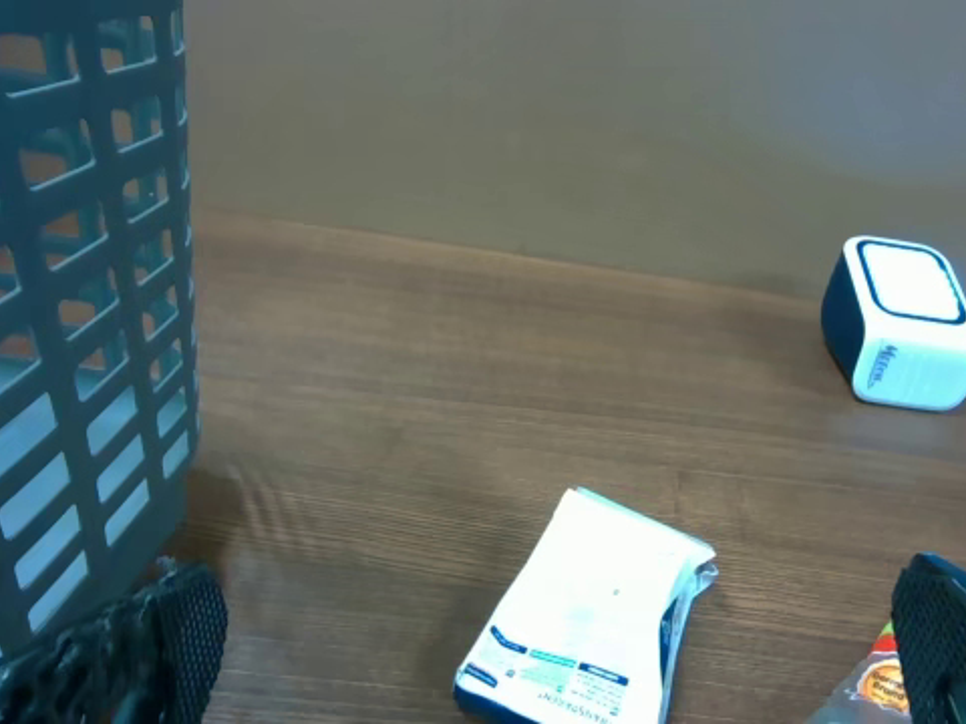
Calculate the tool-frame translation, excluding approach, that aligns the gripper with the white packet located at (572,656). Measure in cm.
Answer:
right: 0.4 cm and down: 13.9 cm
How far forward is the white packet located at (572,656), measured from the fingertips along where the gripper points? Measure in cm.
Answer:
10.5 cm
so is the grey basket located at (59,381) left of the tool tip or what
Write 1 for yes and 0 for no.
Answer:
1
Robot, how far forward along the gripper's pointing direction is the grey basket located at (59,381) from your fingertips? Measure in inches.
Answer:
3.8 in
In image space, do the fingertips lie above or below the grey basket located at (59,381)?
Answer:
below
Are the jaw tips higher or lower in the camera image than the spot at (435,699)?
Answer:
higher
